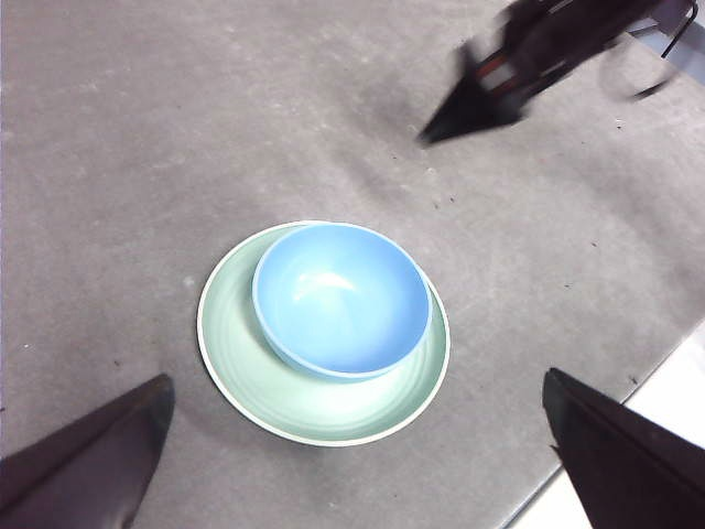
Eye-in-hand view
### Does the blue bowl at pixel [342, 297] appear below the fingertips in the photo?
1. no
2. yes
1

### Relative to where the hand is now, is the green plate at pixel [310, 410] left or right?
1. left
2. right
1

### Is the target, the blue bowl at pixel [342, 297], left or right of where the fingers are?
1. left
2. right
1

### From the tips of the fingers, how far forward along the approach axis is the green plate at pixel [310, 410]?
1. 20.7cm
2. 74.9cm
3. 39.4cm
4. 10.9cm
1

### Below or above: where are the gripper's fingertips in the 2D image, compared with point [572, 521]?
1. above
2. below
1

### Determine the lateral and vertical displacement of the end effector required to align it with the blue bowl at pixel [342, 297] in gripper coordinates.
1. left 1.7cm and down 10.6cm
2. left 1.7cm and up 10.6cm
1

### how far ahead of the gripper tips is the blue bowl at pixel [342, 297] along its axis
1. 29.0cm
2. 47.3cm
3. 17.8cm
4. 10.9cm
1

